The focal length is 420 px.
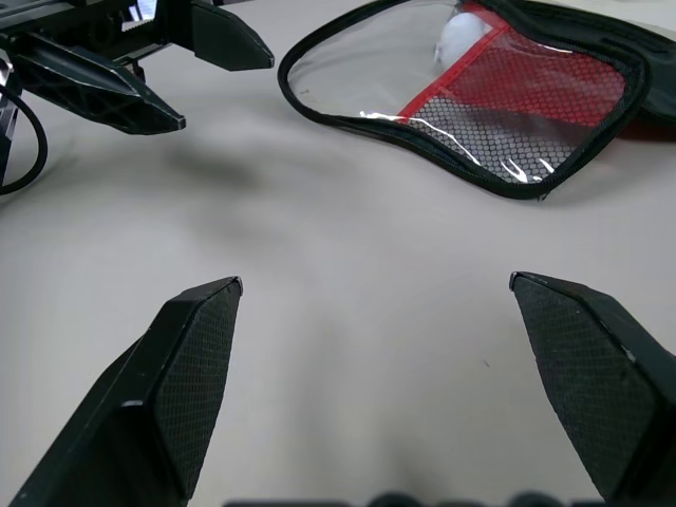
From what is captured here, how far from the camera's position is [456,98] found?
275 mm

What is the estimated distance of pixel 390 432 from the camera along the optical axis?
143mm

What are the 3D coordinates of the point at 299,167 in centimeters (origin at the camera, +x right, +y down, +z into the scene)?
(-2.2, -5.4, 26.8)

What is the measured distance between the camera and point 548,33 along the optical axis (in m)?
0.264

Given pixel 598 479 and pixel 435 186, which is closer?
pixel 598 479

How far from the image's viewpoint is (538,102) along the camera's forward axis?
248 millimetres

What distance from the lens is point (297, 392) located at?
0.515 feet

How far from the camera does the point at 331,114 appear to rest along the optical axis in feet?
1.047

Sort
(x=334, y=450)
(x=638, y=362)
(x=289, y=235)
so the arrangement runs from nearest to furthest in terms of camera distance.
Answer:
(x=638, y=362) → (x=334, y=450) → (x=289, y=235)

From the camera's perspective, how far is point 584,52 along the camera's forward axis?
246 millimetres

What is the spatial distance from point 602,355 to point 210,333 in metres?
0.071

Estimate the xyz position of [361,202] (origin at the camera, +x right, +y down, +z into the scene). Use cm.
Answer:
(1.6, -2.8, 23.8)

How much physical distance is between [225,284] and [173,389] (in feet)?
0.110

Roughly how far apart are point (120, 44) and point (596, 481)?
26.1cm

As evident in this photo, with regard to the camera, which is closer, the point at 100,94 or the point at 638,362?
the point at 638,362

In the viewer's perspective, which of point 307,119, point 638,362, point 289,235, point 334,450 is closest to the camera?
point 638,362

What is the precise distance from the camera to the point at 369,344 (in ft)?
0.546

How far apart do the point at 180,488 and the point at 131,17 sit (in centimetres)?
23.2

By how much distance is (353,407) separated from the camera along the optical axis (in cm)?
15.2

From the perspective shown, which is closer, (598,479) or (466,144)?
(598,479)

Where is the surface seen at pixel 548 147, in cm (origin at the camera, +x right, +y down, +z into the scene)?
(12.2, -5.9, 23.2)

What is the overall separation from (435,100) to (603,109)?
0.100 meters

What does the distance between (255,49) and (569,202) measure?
18.8 cm
